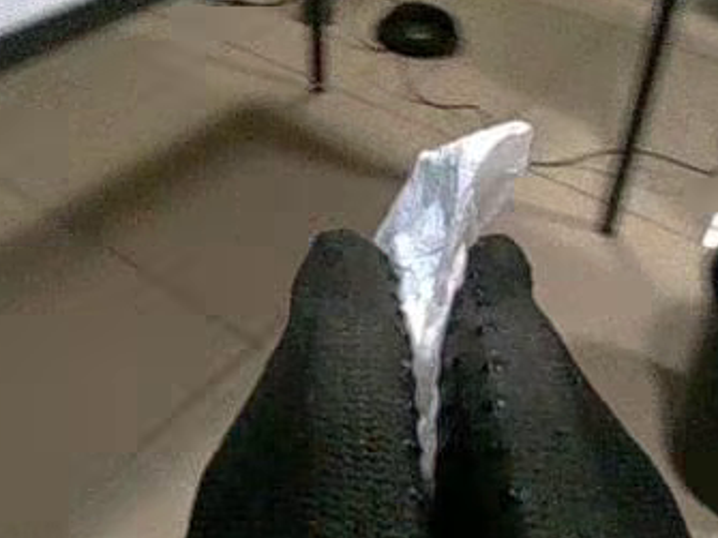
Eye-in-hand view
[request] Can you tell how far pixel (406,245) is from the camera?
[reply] I'd estimate 90 millimetres.
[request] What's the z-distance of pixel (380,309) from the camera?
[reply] 77 millimetres.
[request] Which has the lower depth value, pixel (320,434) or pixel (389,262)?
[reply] pixel (320,434)
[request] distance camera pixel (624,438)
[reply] Looks like 69 millimetres.
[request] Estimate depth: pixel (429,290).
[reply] Pixel (429,290) sits about 85 millimetres away.
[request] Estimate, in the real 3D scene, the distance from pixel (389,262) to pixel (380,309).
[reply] About 11 millimetres.
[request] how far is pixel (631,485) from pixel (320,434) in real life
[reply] About 23 millimetres.
